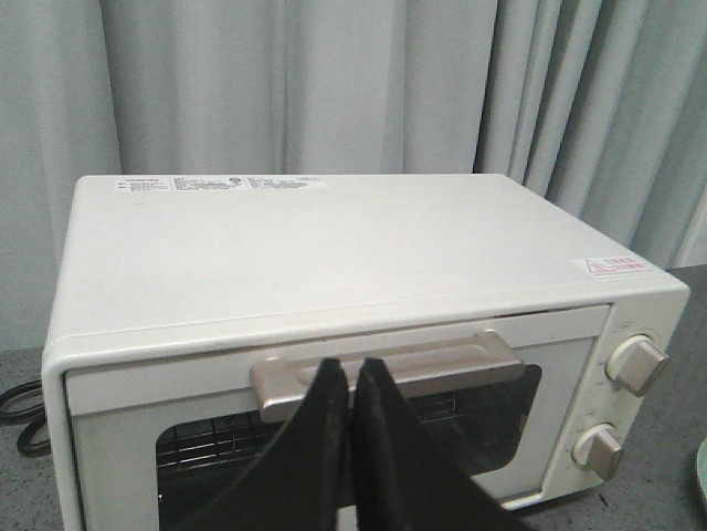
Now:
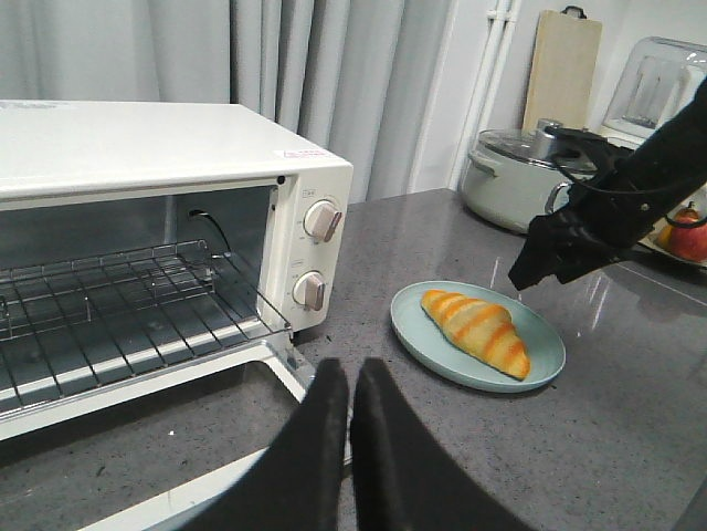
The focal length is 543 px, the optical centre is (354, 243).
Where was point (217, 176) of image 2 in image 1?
[509, 309]
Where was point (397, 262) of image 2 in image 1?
[681, 380]
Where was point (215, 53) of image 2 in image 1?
[468, 108]
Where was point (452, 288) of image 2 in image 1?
out of view
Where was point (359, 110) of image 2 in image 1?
[627, 167]
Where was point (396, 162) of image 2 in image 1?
[664, 229]
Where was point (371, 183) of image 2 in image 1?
hidden
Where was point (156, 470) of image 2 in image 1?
out of view
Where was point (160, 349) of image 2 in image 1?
hidden
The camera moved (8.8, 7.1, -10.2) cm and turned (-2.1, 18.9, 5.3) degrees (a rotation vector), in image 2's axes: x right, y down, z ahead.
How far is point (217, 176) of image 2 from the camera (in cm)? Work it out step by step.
Same point in image 1: (509, 309)
Lens distortion: small
Corrected for the turn = (509, 309) rotated by (2.1, -18.9, -5.3) degrees = (330, 281)
Disparity in x = 330 - 217 = 113 px
Pixels from centre = 330 - 354 = -24 px
Depth = (focal length * move right - pixels from centre * move ahead) / disparity = (543 * 8.8 - (-24) * (-10.2)) / 113 = (4778.4 - 244.8) / 113 = 4533.6 / 113 = 40.1 cm
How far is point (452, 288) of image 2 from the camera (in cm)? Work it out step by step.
Same point in image 1: out of view, so can't triangulate
Depth ≈ 69.2 cm
